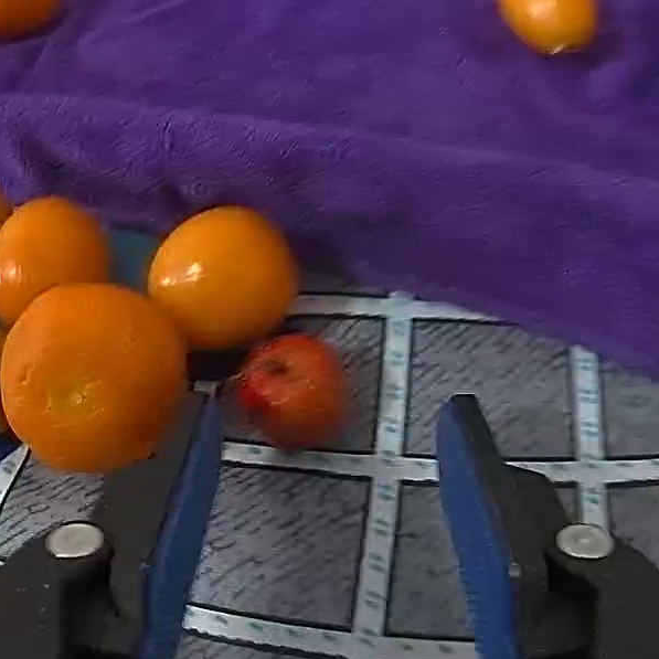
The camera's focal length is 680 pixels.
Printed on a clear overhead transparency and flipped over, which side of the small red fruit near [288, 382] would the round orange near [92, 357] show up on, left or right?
right
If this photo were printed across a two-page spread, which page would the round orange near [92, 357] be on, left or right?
left
